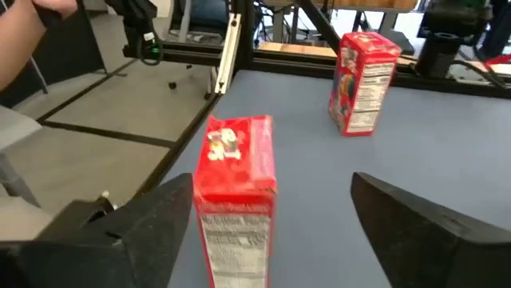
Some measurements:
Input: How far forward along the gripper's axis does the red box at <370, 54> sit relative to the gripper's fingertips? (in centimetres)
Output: 20.8 cm
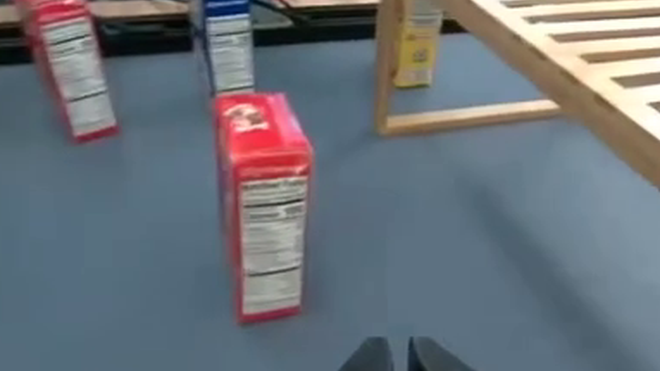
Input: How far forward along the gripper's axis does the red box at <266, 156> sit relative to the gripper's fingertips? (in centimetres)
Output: 18.8 cm
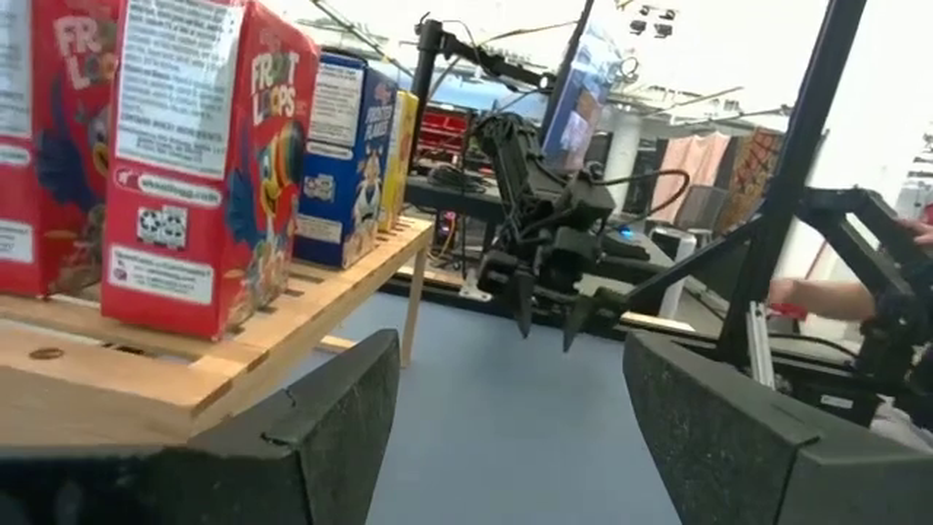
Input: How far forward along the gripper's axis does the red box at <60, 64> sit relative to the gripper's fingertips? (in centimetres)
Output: 8.4 cm
